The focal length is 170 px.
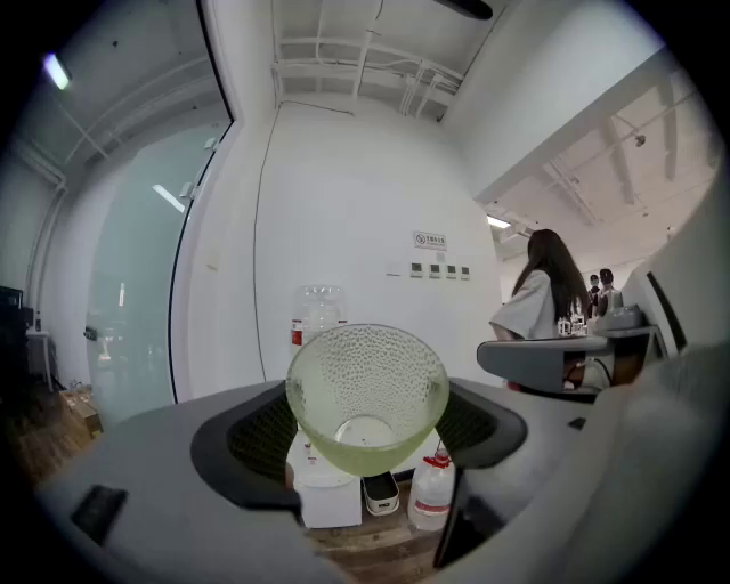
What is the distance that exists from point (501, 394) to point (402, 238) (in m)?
1.097

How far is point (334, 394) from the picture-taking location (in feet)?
0.367

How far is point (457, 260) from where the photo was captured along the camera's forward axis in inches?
45.22

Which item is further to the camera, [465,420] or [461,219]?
[461,219]

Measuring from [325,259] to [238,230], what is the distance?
0.568 m

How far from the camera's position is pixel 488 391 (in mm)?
73

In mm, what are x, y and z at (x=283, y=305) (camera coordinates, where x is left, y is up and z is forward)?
(441, -66, 869)

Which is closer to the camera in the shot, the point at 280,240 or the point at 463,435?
the point at 463,435

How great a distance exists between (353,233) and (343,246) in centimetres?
10.8

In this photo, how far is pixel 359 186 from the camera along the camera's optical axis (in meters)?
1.069

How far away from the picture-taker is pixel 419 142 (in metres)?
1.285

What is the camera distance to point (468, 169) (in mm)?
1320

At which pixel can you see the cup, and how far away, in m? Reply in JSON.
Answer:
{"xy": [367, 394], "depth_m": 0.117}

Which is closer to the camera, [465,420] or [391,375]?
[465,420]

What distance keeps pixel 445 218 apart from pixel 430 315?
753 mm

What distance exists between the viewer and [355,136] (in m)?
1.140

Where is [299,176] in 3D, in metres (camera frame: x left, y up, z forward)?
(0.448, 0.789, 0.988)

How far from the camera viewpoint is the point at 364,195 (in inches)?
41.88
